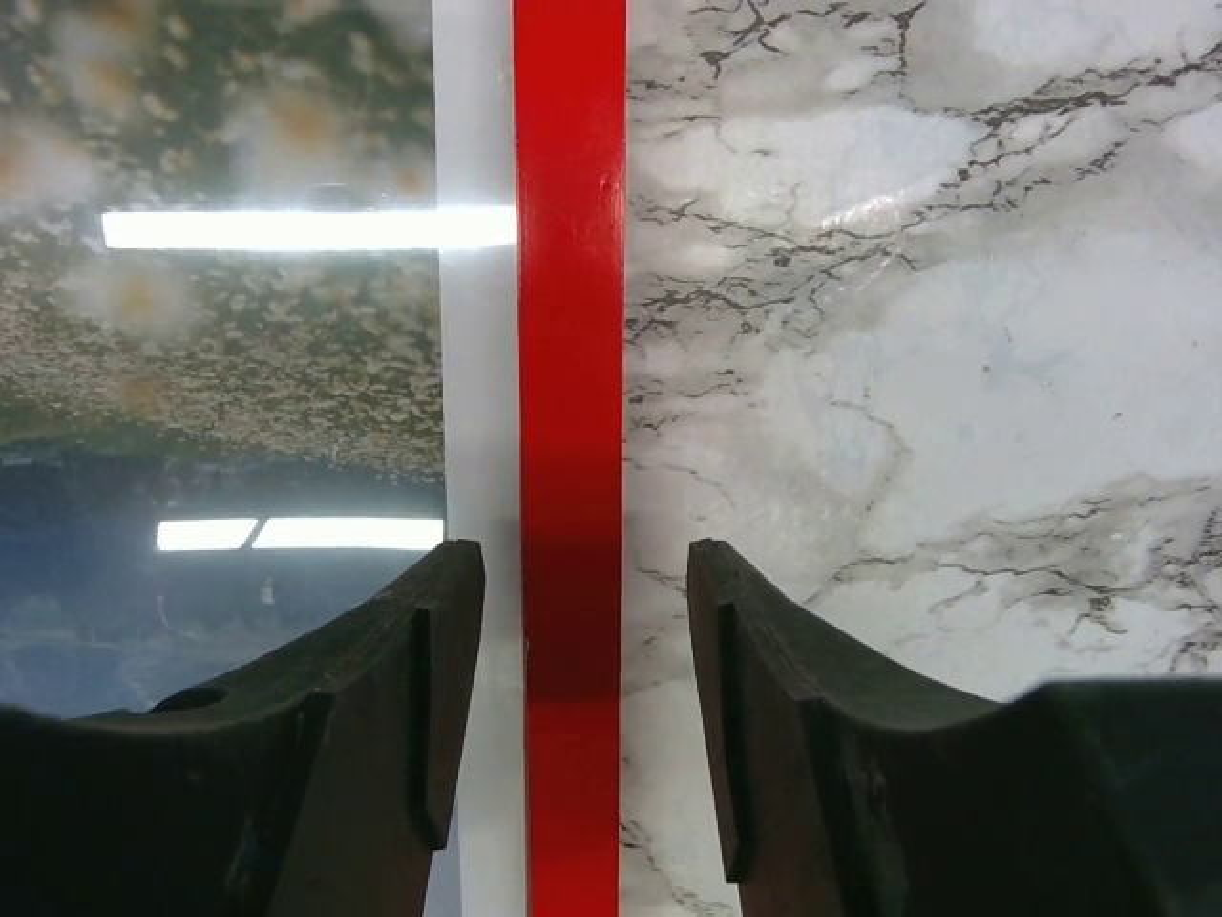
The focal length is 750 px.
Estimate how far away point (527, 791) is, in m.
0.16
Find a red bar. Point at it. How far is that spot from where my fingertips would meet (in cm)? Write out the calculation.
Where the fingertips would meet: pixel (585, 562), depth: about 14.9 cm
Red bar: pixel (569, 287), depth: about 14.0 cm
Forward = object depth - fingertip depth = 14.0 - 14.9 = -0.9 cm
Right of the fingertips: about -0.3 cm
Down from the fingertips: about -5.2 cm
Straight-line distance = sqrt(forward^2 + right^2 + down^2) = sqrt((-0.9)^2 + (-0.3)^2 + (-5.2)^2) = 5.3 cm
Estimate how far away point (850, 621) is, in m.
0.19
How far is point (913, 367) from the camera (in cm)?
17.5
